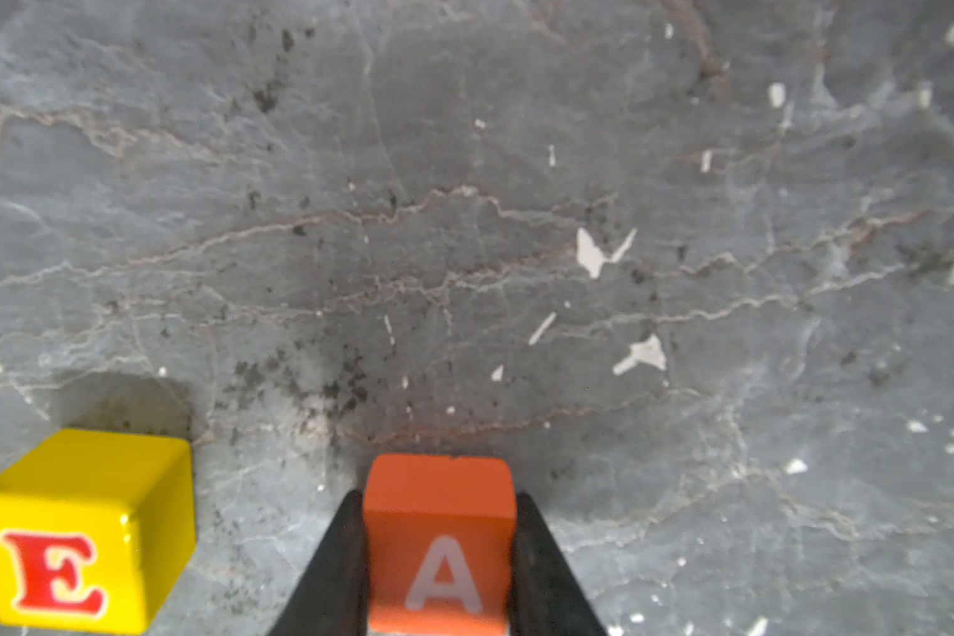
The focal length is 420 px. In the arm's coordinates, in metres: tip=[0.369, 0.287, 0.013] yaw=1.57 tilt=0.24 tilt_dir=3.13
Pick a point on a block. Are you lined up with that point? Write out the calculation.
Block: at (438, 546)
Spot straight below the gripper: (448, 511)
Offset right in the picture ≈ -0.002 m
Offset up in the picture ≈ 0.003 m
Picture right, in the arm's axes = (cos(yaw), sin(yaw)) = (cos(1.57), sin(1.57)) = (0.001, 1.000)
Picture up, in the arm's axes = (-sin(yaw), cos(yaw)) = (-1.000, 0.001)
Move = offset right * picture right + offset up * picture up = -0.002 * (0.001, 1.000) + 0.003 * (-1.000, 0.001) = (-0.003, -0.002) m
Target = tip + move = (0.369, 0.287) + (-0.003, -0.002) = (0.366, 0.285) m
Length of the move = sqrt((-0.003)^2 + (-0.002)^2) = 0.004 m
Lined up (within 0.02 m)? 0.004 < 0.02, so yes
